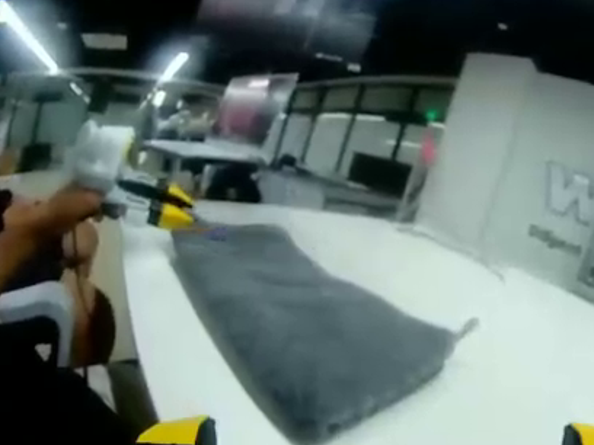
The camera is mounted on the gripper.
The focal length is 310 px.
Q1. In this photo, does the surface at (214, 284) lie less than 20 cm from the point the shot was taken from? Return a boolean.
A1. False

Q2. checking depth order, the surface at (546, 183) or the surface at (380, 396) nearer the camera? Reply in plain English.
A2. The surface at (380, 396) is in front.

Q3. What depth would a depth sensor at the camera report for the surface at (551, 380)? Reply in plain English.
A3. It's about 23.7 cm away.

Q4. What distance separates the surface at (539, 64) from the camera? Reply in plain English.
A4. Maybe 206.4 cm.

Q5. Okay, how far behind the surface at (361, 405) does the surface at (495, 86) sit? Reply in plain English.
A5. That's about 215.0 cm.

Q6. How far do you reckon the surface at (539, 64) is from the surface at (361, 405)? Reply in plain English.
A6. The distance is about 337.4 cm.

